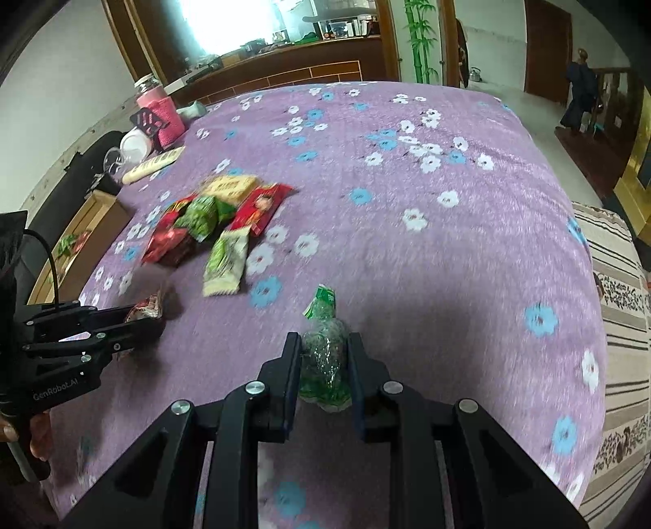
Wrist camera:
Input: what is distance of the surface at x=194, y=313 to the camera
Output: roughly 16.1 cm
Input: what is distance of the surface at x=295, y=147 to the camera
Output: roughly 26.3 cm
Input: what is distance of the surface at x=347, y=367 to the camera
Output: roughly 10.3 cm
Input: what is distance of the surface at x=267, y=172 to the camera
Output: roughly 24.2 cm
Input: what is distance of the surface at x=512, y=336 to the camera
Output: roughly 10.2 cm
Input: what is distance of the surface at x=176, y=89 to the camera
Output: roughly 88.4 cm
